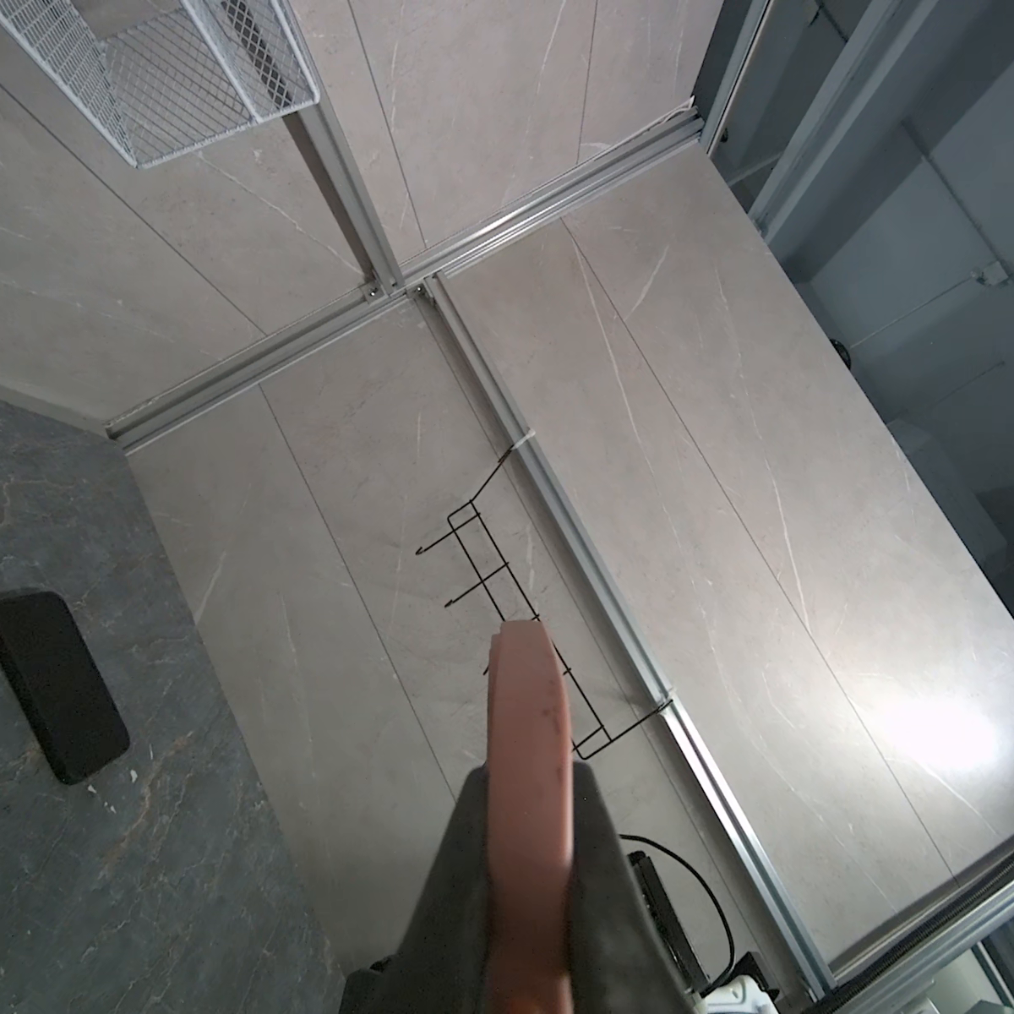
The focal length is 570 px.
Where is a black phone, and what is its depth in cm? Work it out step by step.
Location: (34, 635)
Endpoints: (15, 597), (99, 769)
Apparent size = sqrt((99 - 15)^2 + (769 - 597)^2) = 191 px
Real size ≈ 15.0 cm
Depth = focal length * real size / apparent size = 570 * 15.0 / 191 = 44.8 cm
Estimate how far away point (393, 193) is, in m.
0.688
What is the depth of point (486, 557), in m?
0.783
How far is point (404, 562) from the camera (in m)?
0.789
